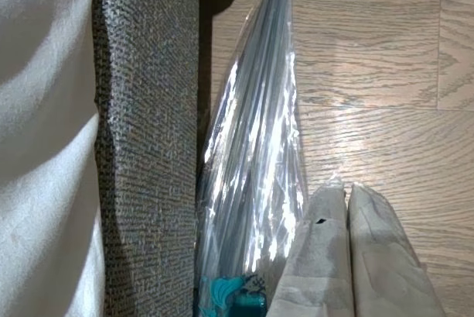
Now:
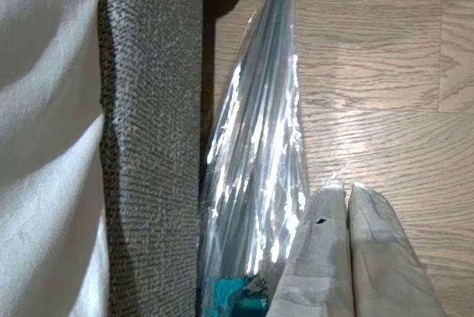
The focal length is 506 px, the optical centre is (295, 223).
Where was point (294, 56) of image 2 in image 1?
[291, 53]
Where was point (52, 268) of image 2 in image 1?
[46, 271]
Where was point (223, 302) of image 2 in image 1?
[221, 302]
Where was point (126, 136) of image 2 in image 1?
[121, 136]
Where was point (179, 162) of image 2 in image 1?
[176, 161]
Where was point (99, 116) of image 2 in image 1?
[94, 116]
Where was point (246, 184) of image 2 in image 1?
[243, 183]
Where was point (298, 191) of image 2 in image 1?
[296, 189]
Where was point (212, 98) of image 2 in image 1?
[209, 96]
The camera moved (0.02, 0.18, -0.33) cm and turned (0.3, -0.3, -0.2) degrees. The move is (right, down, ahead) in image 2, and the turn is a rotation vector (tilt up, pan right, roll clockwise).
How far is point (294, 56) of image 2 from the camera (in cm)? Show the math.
In image 1: (291, 53)
Lens distortion: small
Corrected for the turn = (291, 53) rotated by (-0.3, 0.3, 0.2) degrees = (294, 56)
Parallax in x = 294 − 294 = 0 px, too small to triangulate
Depth ≈ 58.9 cm
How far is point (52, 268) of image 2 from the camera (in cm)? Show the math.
In image 1: (46, 271)
Lens distortion: small
Corrected for the turn = (46, 271) rotated by (-0.3, 0.3, 0.2) degrees = (49, 273)
Parallax in y = 273 − 268 = 5 px, too small to triangulate
Depth ≈ 21.4 cm
